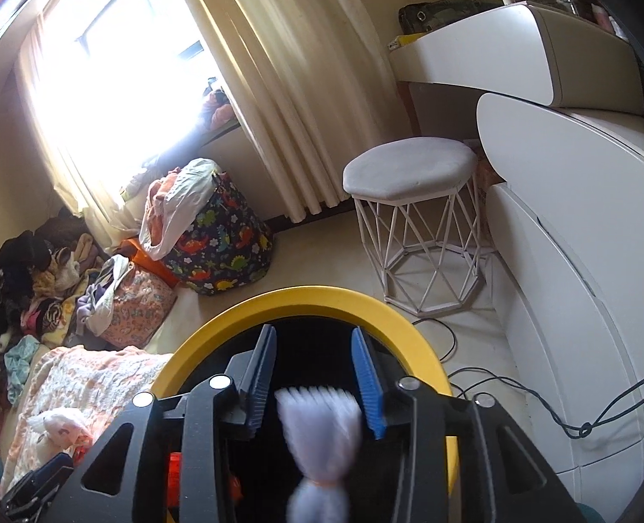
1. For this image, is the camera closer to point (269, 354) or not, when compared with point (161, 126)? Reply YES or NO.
YES
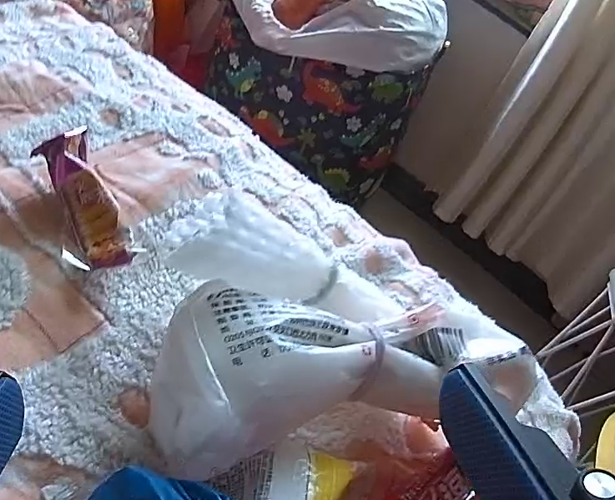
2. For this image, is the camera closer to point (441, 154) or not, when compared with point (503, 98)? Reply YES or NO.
NO
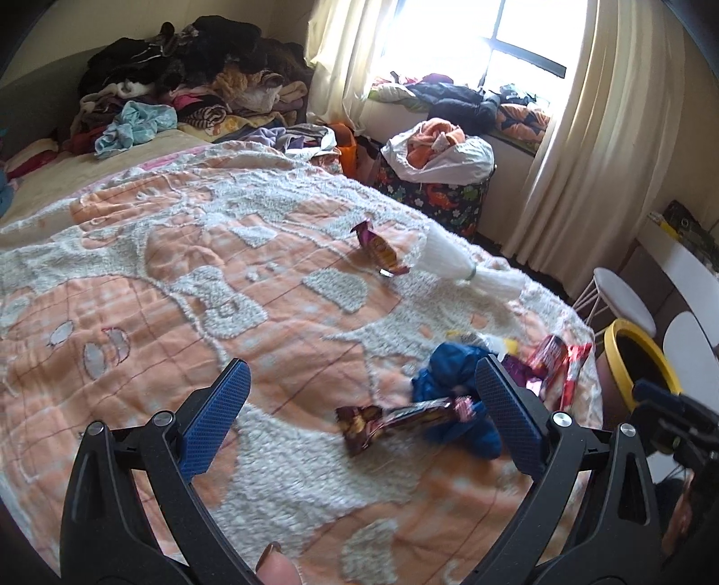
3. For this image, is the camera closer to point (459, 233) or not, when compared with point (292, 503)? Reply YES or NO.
NO
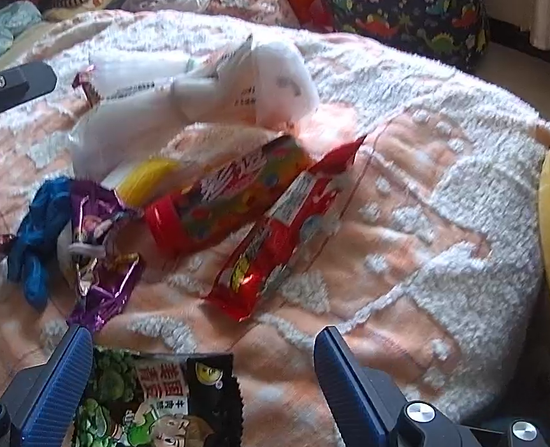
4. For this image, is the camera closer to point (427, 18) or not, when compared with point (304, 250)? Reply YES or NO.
NO
